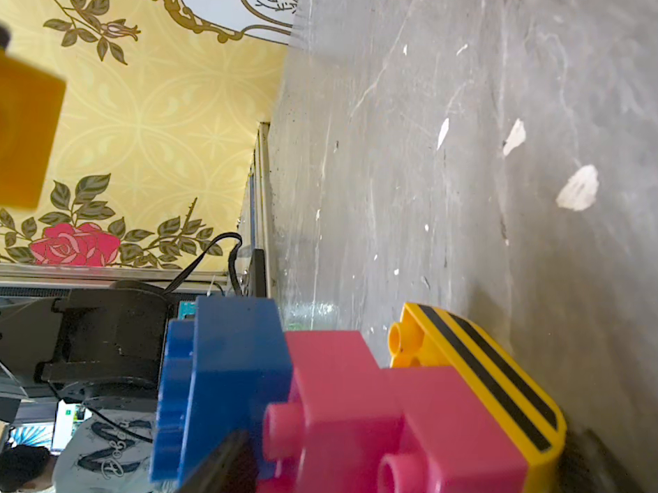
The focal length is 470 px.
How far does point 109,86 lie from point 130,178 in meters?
0.113

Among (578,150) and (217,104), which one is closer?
(578,150)

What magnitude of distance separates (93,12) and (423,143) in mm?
495

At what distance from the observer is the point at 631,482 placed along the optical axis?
6.2 centimetres

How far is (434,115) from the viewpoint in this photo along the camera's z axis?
0.451 ft

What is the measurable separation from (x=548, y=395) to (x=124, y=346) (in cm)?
34.3

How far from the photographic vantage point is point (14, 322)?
363 millimetres

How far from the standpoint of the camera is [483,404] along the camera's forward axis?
3.32 inches

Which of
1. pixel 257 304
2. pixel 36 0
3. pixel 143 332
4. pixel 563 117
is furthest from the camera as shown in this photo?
pixel 36 0

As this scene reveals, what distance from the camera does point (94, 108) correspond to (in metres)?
0.576

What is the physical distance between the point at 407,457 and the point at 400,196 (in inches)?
3.72

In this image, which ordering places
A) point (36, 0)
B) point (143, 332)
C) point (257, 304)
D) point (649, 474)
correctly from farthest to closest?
point (36, 0)
point (143, 332)
point (257, 304)
point (649, 474)

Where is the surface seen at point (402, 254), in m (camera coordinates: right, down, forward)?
(0.025, 0.002, 0.154)

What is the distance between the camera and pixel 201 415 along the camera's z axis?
0.091 m

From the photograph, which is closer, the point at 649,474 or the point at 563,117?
the point at 649,474

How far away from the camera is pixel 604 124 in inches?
3.01

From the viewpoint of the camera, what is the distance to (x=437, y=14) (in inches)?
5.50

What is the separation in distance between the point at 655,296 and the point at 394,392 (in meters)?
0.046

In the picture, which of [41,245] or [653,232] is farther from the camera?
[41,245]

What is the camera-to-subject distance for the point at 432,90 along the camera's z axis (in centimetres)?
14.0

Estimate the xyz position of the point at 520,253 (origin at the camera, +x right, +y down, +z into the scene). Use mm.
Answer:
(41, 1, 95)

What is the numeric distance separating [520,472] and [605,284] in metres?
0.031

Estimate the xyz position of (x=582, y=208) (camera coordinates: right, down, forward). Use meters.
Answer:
(0.047, -0.006, 0.080)
